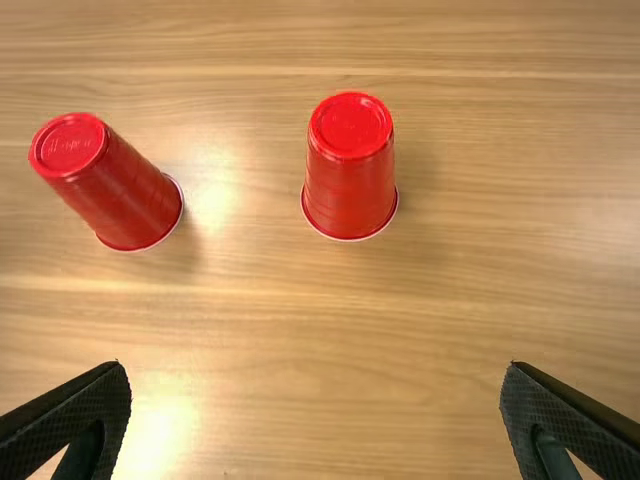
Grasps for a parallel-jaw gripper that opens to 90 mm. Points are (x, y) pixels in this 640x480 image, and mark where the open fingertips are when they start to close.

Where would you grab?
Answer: [[53, 209], [138, 137]]

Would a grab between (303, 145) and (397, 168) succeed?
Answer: Yes

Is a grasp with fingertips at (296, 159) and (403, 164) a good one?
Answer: Yes

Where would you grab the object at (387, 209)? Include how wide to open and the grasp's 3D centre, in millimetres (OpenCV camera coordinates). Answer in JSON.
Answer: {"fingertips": [[296, 156], [404, 160]], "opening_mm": 86, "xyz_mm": [29, -67, 311]}

